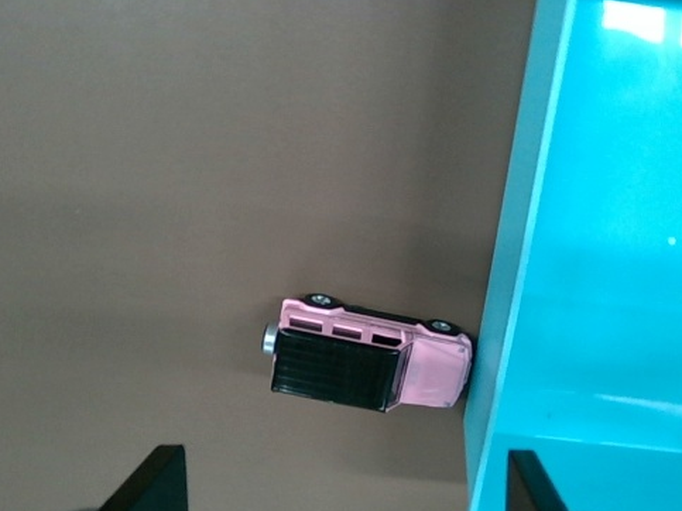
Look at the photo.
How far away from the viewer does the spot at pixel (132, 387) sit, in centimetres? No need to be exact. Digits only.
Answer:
37
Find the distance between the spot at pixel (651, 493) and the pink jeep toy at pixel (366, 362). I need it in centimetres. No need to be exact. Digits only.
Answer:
20
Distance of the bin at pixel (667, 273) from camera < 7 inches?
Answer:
no
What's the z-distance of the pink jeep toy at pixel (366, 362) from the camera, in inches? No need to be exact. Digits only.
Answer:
12
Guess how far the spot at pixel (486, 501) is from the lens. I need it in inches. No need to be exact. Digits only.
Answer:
12
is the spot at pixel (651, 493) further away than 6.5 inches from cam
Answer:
yes
